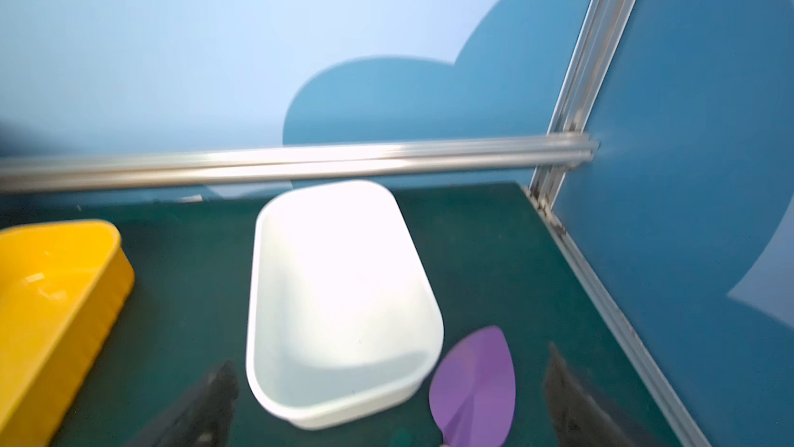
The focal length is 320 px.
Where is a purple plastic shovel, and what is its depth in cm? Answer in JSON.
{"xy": [473, 384], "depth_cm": 30.3}
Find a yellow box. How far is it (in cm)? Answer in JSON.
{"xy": [29, 293], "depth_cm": 37.4}
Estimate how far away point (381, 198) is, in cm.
41.6
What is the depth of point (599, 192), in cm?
44.5
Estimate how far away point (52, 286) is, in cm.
38.1
